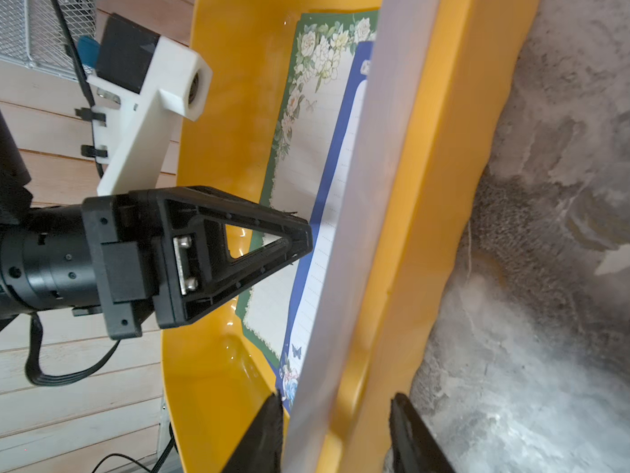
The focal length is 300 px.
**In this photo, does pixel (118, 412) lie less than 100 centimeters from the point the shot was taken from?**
Yes

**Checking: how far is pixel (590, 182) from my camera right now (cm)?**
9.8 centimeters

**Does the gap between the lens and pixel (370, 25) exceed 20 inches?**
No

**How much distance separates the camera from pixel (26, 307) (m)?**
0.172 meters

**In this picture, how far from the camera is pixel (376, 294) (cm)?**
8.6 centimeters

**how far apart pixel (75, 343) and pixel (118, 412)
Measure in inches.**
6.7 inches

